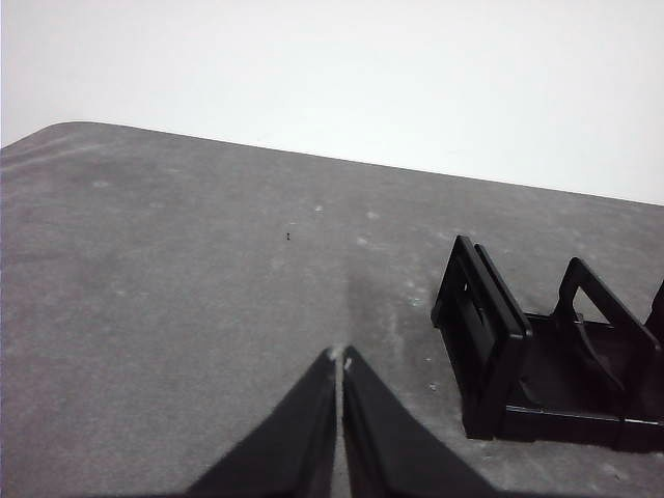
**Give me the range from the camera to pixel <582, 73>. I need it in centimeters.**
67.3

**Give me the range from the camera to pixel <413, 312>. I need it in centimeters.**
39.1

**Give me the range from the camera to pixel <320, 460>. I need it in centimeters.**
9.1

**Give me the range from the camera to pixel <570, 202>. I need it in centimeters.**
70.7

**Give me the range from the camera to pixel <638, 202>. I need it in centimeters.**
75.8

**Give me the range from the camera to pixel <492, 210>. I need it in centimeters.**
63.2

